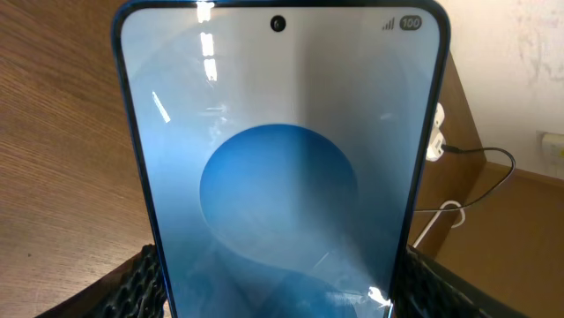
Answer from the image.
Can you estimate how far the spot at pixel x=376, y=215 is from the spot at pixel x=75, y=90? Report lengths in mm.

255 millimetres

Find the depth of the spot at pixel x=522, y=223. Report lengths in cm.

75.2 centimetres

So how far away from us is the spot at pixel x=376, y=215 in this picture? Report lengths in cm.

8.3 centimetres

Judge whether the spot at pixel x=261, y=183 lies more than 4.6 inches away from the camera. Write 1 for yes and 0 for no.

0

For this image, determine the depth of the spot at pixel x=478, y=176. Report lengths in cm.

85.1 centimetres

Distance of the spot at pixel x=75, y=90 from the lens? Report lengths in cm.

23.0 centimetres

